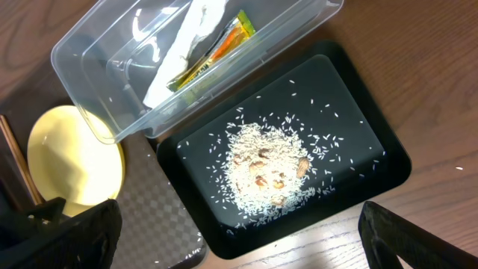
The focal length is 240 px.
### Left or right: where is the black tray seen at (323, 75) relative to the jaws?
right

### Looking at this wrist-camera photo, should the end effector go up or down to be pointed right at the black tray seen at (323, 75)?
up

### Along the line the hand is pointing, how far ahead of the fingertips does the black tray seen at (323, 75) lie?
approximately 236 mm

